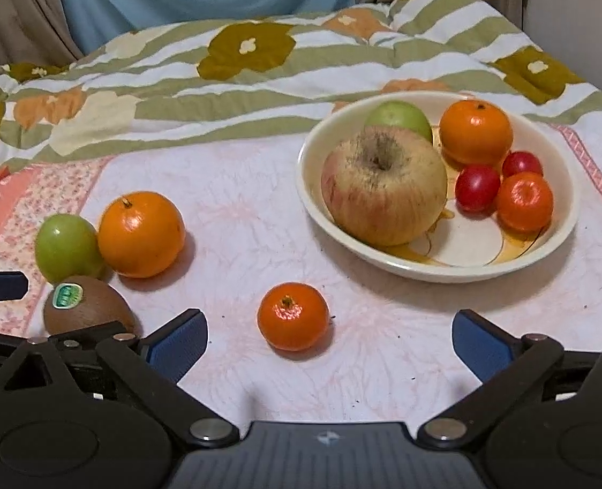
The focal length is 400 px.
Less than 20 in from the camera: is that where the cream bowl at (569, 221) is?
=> yes
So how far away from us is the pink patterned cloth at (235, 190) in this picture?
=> about 12.2 in
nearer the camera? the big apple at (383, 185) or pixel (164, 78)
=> the big apple at (383, 185)
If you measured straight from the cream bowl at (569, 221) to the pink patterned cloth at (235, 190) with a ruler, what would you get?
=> about 9.5 in
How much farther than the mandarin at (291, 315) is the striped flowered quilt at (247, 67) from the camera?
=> about 25.3 in
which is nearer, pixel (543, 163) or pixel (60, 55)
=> pixel (543, 163)
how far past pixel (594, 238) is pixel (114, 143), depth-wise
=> about 20.6 in
